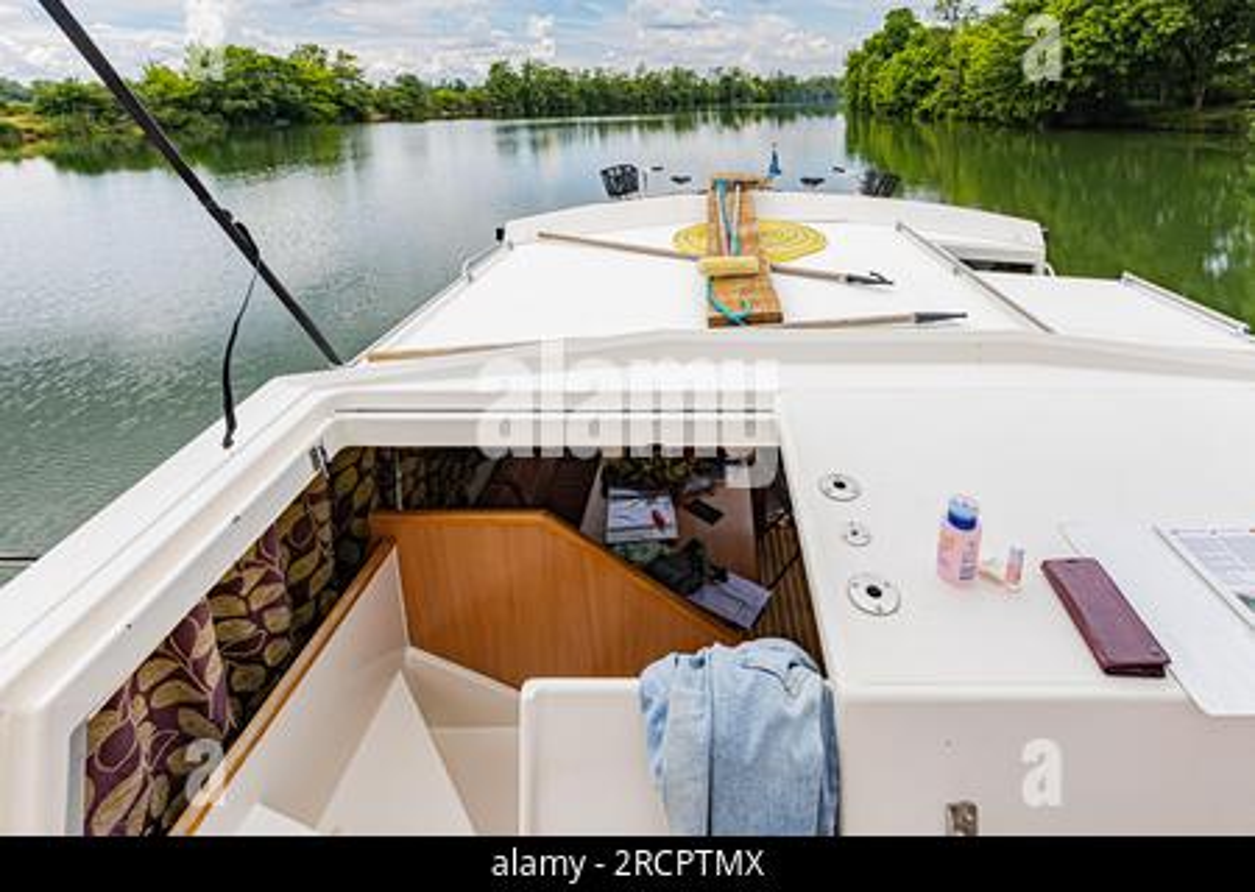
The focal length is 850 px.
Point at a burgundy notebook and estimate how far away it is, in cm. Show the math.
Location: (1105, 620)
Edges: (1058, 561), (1155, 675)
Apparent span = √((1155 − 1058)² + (675 − 561)²) = 150 px
Physical span ≈ 16.0 cm
Depth = focal length × physical span / apparent span = 850 × 16.0 / 150 = 90.7 cm
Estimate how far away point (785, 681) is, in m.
0.95
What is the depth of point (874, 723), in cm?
86.7
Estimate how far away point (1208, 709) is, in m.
0.83
